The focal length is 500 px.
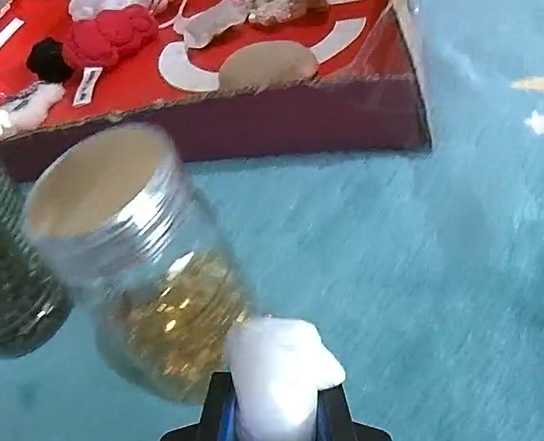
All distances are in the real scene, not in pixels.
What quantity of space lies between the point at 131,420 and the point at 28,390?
0.051 metres

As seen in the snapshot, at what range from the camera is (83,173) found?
0.113m

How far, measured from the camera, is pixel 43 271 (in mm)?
179

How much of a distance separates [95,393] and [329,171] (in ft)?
0.414

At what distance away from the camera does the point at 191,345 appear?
13.3cm

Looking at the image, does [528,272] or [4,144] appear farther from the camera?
[4,144]

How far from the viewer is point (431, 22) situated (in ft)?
0.930

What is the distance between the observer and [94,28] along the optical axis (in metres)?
0.321

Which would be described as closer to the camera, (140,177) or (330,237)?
(140,177)

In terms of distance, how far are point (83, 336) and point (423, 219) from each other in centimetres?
13.5

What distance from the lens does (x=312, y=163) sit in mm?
214

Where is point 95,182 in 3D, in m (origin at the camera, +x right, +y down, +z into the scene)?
(-0.040, -0.009, 0.109)

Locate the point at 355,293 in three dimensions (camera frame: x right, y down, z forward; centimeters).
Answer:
(2.7, 2.4, 16.3)

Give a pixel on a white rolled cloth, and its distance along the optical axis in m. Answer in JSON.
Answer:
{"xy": [280, 417], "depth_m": 0.099}

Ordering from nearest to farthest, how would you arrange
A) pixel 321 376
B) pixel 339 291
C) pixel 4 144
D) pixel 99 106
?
pixel 321 376, pixel 339 291, pixel 4 144, pixel 99 106

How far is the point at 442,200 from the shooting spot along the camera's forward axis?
0.181 m

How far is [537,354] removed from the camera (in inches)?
5.07

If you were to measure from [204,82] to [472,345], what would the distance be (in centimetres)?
21.2
